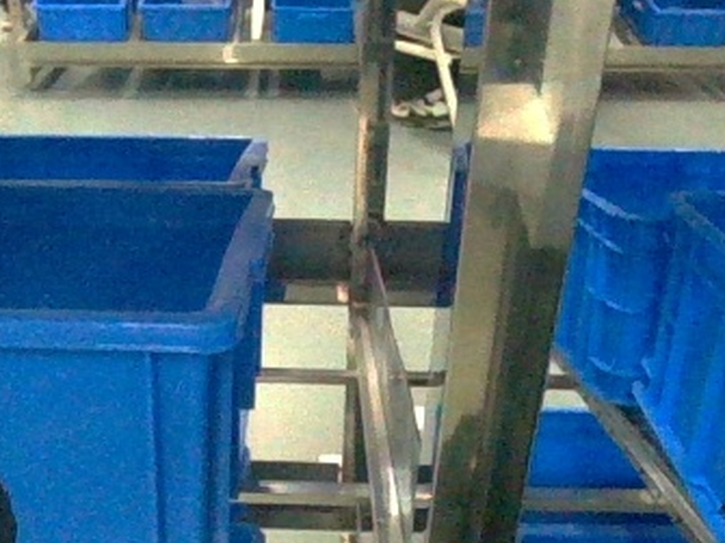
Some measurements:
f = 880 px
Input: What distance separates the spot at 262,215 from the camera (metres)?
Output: 0.633
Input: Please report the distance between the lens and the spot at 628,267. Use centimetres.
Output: 71.3
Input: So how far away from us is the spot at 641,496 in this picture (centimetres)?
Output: 70.5
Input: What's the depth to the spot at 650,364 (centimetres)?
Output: 68.8
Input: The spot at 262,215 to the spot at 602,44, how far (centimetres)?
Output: 39.6
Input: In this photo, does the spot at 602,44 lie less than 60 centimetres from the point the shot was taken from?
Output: Yes.
